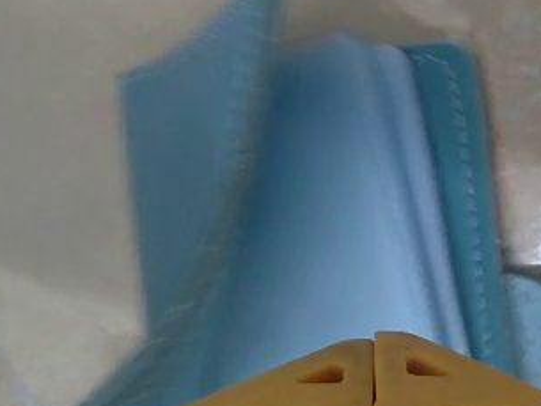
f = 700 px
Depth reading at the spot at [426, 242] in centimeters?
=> Close to 12.7 centimetres.
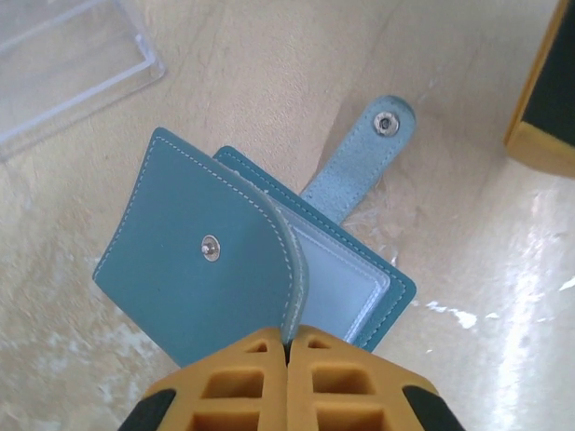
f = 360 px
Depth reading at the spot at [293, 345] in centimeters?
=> Close to 8.0 centimetres.
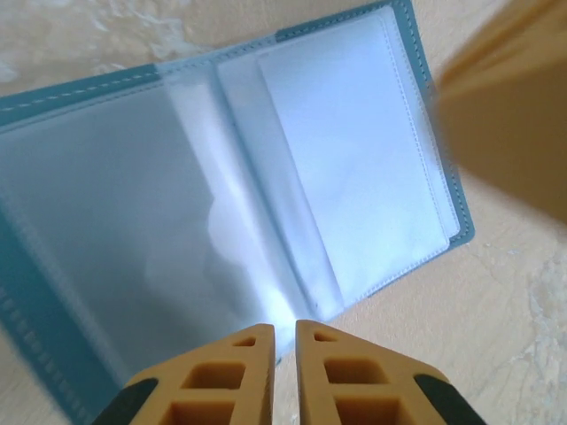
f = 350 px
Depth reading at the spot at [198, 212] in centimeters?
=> Close to 10.7 centimetres.
